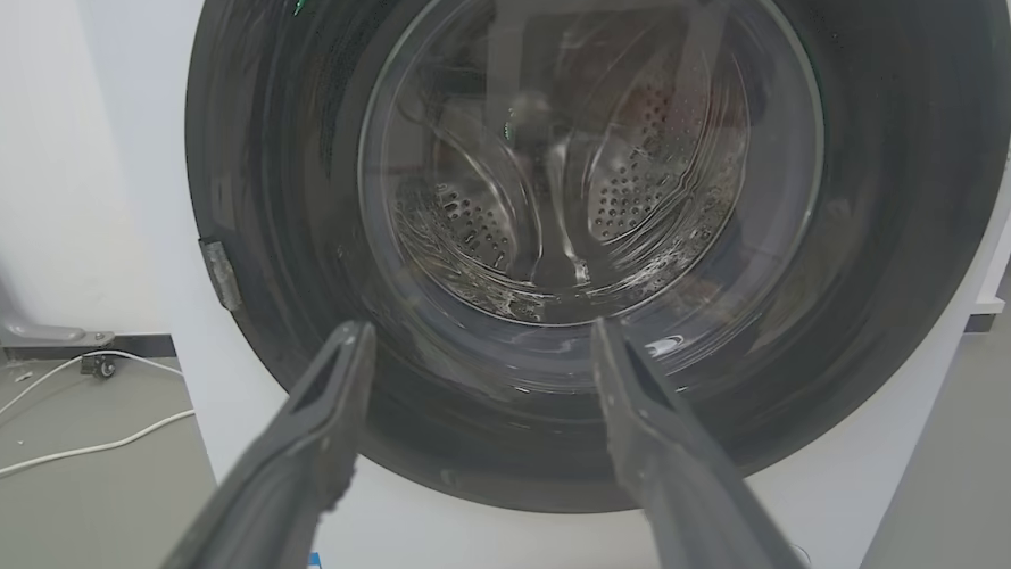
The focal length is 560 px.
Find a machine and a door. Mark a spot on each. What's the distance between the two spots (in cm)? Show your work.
Machine: at (135, 135), depth: about 35.0 cm
Door: at (863, 135), depth: about 33.6 cm
Gap in the image plane: about 45.5 cm
Depth gap = 35.0 - 33.6 = 1.4 cm
Distance = sqrt(gap in the image plane^2 + depth gap^2) = sqrt(45.5^2 + 1.4^2) = 45.5 cm
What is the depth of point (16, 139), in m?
0.909
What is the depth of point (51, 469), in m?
0.848
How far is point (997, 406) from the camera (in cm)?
91.5
